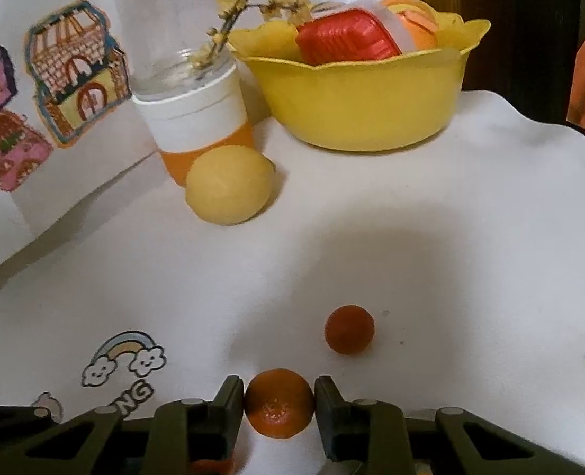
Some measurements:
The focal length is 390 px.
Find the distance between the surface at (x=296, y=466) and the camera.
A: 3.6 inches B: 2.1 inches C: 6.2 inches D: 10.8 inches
C
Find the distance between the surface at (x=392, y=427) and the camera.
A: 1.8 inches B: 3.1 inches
B
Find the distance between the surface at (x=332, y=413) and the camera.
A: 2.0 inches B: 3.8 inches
B
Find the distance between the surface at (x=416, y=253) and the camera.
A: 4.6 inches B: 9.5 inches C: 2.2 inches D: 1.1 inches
B
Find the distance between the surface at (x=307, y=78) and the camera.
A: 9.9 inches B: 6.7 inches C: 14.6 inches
A
